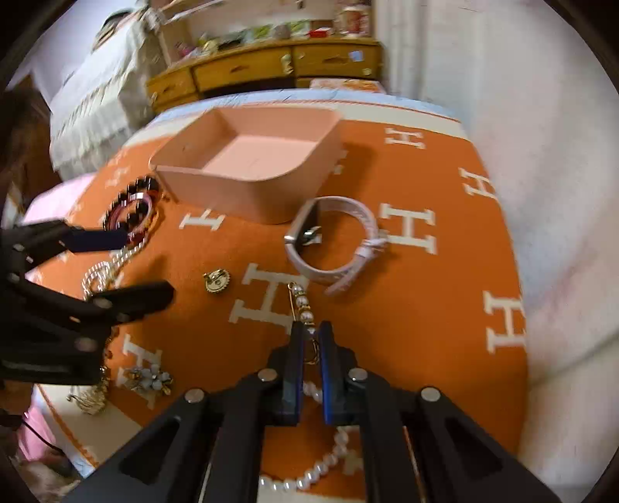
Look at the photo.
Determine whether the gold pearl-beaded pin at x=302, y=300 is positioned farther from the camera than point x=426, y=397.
yes
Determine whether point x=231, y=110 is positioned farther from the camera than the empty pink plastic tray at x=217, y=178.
yes
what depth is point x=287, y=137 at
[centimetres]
23.9cm
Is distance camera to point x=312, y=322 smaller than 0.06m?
no
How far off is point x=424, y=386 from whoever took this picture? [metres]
0.116m
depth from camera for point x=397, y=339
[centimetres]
13.3cm
